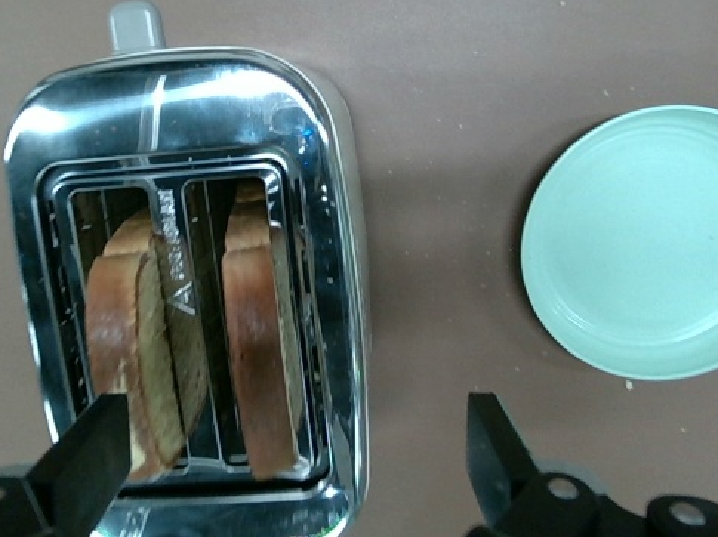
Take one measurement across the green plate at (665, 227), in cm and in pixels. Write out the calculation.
Physical size ≈ 20.0 cm
Edges: (663, 107), (663, 377)
Size in the image = 377 - 107 = 270 px
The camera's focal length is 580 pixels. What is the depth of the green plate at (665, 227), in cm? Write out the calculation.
Distance = focal length · physical size / size in the image = 580 · 20.0 / 270 = 43.0 cm
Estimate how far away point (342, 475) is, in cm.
27.0
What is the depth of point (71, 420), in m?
0.266
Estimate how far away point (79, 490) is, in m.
0.121
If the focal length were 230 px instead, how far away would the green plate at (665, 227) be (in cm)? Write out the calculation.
Distance = focal length · physical size / size in the image = 230 · 20.0 / 270 = 17.0 cm
